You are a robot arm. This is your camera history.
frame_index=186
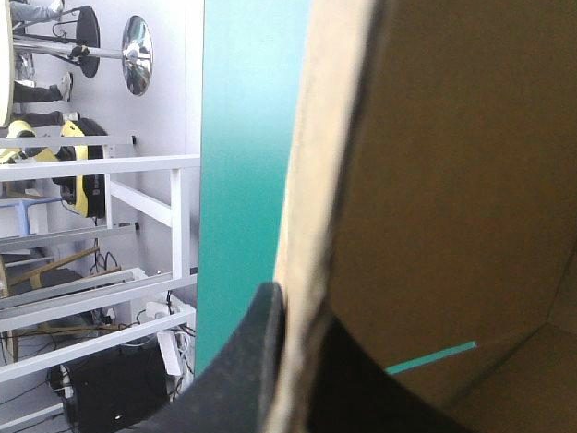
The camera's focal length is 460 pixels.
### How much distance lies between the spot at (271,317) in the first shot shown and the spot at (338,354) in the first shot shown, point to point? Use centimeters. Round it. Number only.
2

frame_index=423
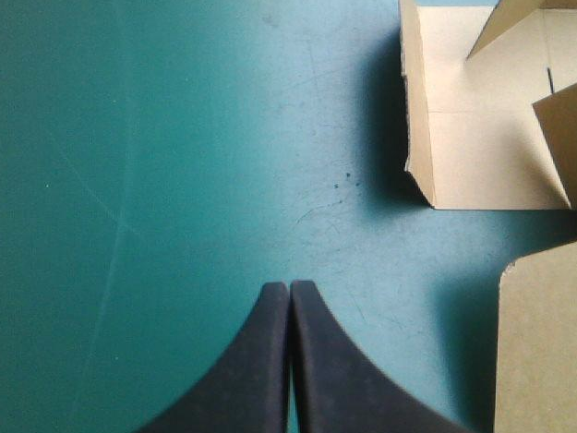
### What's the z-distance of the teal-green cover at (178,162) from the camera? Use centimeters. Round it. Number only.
34

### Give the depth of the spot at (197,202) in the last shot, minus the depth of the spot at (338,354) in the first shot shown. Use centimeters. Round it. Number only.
26

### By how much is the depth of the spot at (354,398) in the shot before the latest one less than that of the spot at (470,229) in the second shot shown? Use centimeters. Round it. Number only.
27

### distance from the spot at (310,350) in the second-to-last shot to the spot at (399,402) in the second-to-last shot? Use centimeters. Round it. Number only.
2

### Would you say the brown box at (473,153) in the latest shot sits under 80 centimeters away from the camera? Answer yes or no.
Yes.

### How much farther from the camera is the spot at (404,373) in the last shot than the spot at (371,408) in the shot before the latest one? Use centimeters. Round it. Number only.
25

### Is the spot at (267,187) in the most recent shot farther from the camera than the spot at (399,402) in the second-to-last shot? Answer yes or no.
Yes.

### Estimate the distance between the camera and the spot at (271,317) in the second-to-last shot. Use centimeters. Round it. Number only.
10

